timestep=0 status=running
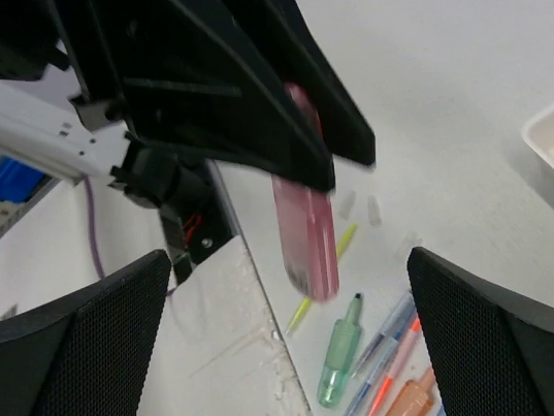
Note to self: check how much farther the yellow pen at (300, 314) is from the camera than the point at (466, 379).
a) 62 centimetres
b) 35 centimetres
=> b
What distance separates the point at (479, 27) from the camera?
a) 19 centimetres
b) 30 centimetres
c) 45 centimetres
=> c
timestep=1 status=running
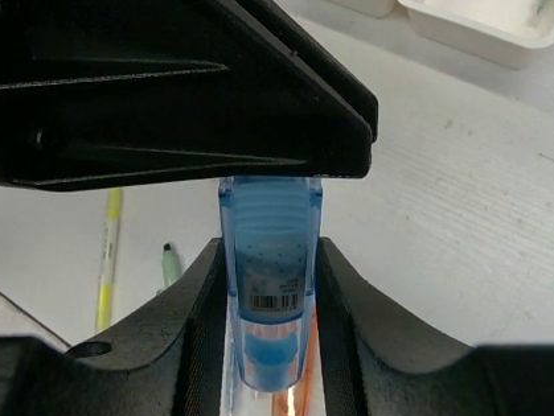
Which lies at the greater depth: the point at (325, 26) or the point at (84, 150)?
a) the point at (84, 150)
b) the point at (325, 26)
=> b
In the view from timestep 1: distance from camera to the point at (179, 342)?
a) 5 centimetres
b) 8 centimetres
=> b
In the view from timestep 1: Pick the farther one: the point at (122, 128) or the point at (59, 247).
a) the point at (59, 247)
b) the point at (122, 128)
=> a
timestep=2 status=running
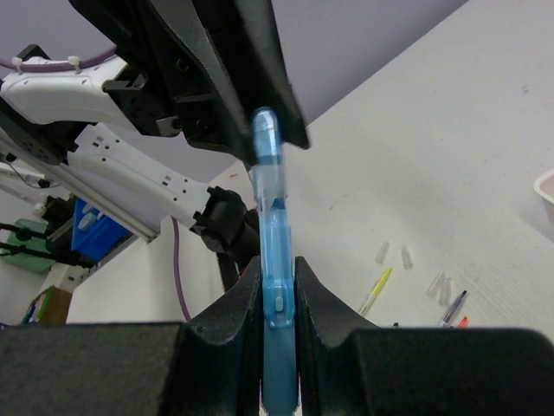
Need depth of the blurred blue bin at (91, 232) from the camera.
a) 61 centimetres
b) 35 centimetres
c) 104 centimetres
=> c
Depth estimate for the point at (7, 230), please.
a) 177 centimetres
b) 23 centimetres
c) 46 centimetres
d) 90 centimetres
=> a
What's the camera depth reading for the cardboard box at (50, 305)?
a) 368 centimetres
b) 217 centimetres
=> b
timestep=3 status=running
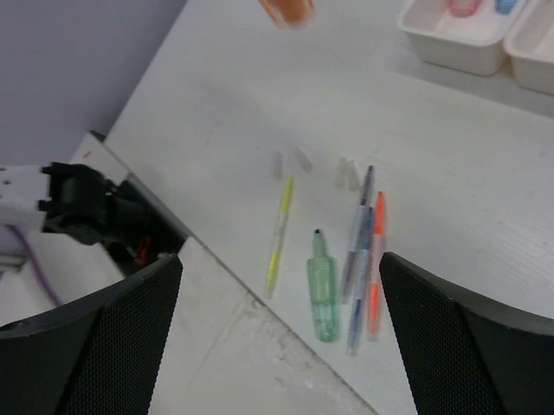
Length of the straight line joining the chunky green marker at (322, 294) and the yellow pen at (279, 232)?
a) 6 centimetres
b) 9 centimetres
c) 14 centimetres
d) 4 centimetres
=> b
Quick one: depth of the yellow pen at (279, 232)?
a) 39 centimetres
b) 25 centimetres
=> a
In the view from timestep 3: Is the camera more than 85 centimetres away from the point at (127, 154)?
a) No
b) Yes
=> a
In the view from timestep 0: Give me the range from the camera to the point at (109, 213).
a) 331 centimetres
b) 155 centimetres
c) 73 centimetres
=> c
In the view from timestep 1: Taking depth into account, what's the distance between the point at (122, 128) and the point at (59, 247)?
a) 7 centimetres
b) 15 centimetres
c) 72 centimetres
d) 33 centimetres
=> d
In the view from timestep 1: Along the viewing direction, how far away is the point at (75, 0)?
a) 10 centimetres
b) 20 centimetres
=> a
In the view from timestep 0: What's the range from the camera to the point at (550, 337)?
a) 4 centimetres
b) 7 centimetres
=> b
